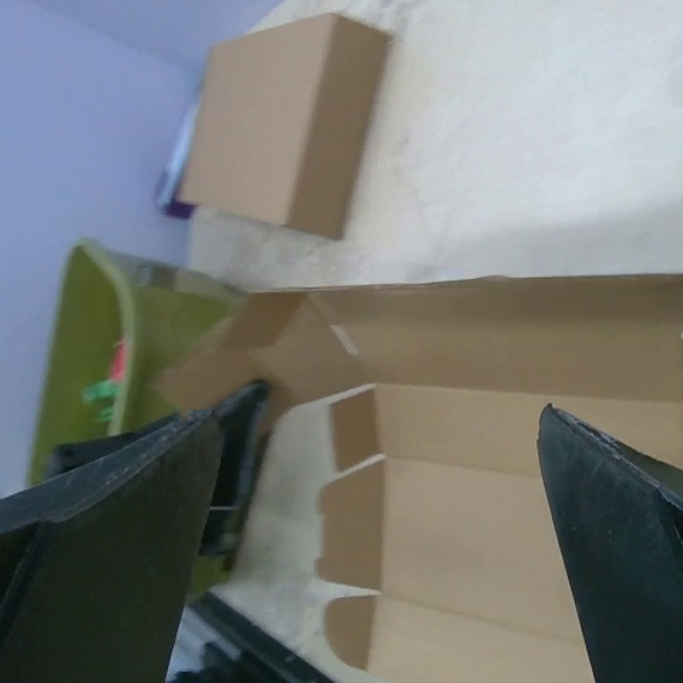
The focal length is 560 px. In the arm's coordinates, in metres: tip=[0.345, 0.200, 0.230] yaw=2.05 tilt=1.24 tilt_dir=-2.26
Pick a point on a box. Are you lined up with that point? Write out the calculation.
Box: at (289, 91)
Where the gripper would land if lowered straight down: (675, 434)
Error right in the image ~ -0.276 m
Error up in the image ~ 0.307 m
Image right, in the arm's axes = (cos(yaw), sin(yaw)) = (cos(2.05), sin(2.05)) = (-0.461, 0.887)
Image up, in the arm's axes = (-sin(yaw), cos(yaw)) = (-0.887, -0.461)
Move = error right * image right + error up * image up = -0.276 * (-0.461, 0.887) + 0.307 * (-0.887, -0.461) = (-0.145, -0.386) m
Target = tip + move = (0.345, 0.200) + (-0.145, -0.386) = (0.200, -0.186) m
Length of the move = sqrt((-0.145)**2 + (-0.386)**2) = 0.412 m
Lined up (within 0.02 m)? 0.412 >= 0.02, so no
